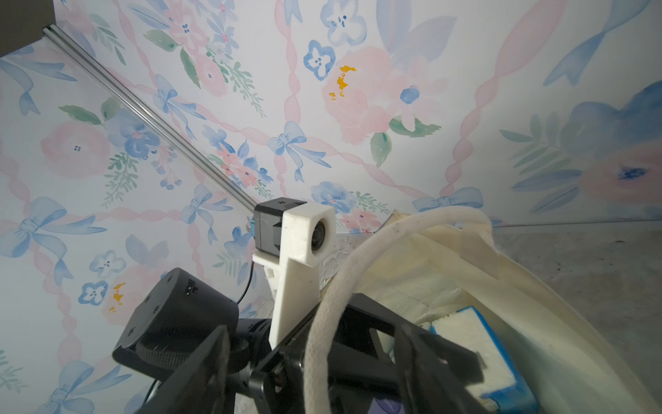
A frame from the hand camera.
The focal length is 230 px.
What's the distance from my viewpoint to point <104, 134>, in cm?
around 68.8 centimetres

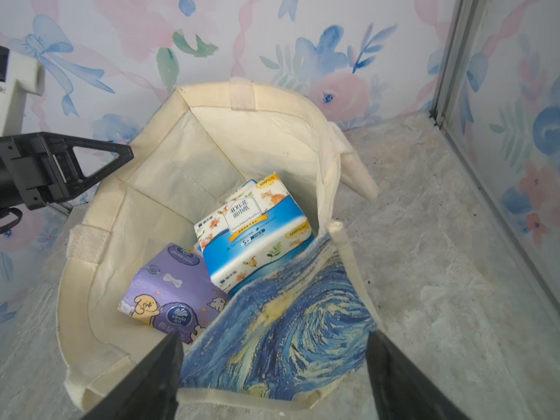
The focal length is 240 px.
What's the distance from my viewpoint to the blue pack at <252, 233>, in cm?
around 28.8 centimetres

